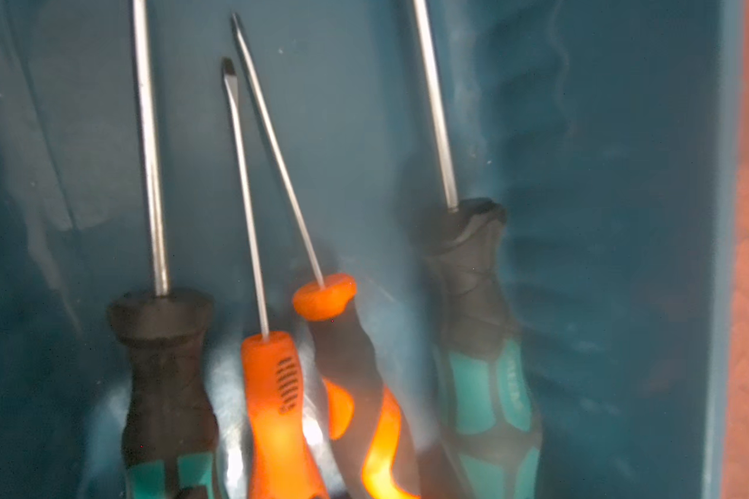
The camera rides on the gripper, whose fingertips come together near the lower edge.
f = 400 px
**Question:** Which way, and how far, should the hand shift sideways to be centered on the screwdriver at (372, 444) (millimeters)? Tell me briefly.
**Answer:** I'd say 15 mm right.

**Question:** Report the distance the screwdriver at (372, 444) lies ahead of the fingertips along the gripper's heading. Answer in millimeters. Tell me briefly.
**Answer:** 17 mm forward.

